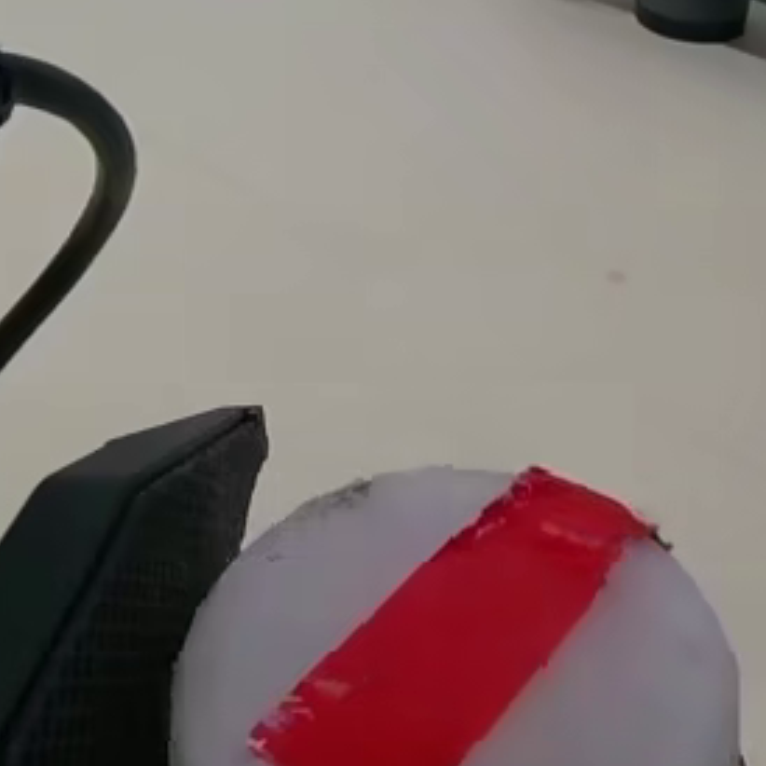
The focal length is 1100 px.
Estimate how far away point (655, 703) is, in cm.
7.0
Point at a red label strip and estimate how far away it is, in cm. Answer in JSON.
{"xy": [384, 717], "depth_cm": 6.7}
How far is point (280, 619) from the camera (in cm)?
7.3
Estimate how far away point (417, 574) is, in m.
0.075
